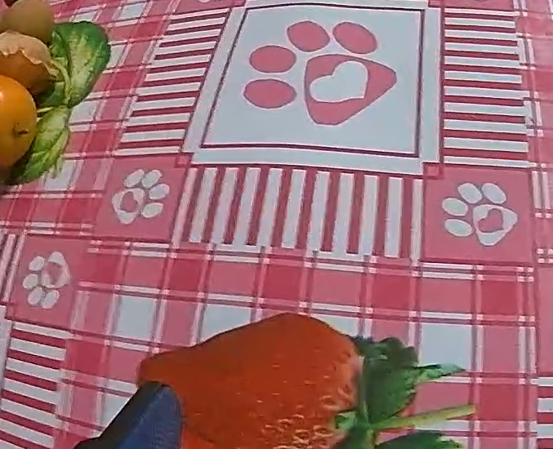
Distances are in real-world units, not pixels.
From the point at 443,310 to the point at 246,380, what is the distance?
0.051 meters

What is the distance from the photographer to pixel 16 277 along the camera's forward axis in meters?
0.149

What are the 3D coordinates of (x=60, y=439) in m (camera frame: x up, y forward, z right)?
(-0.058, 0.123, -0.063)

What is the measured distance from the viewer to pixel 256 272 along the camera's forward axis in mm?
129

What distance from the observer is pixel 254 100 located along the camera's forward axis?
0.503ft

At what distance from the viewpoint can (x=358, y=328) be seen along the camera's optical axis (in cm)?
11.8

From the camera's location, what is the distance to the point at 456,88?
0.460 feet

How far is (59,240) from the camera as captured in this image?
150 mm

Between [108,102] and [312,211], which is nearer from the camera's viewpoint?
[312,211]

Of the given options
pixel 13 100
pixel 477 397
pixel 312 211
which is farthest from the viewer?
pixel 13 100

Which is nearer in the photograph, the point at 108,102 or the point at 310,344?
the point at 310,344

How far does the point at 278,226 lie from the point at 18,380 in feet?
0.303

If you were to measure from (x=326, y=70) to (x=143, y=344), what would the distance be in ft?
0.318

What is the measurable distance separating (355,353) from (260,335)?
24mm

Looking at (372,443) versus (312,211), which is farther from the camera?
(312,211)

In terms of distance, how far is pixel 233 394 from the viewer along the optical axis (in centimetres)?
11.7

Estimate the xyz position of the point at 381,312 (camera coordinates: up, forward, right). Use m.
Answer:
(-0.021, 0.118, 0.025)

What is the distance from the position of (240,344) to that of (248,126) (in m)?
0.064

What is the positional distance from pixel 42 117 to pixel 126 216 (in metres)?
0.068

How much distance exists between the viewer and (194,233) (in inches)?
5.45

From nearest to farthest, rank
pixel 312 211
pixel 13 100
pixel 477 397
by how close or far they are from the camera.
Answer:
pixel 477 397 < pixel 312 211 < pixel 13 100

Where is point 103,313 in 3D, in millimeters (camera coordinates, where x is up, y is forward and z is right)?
(-24, 135, -50)

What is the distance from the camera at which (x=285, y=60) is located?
158mm
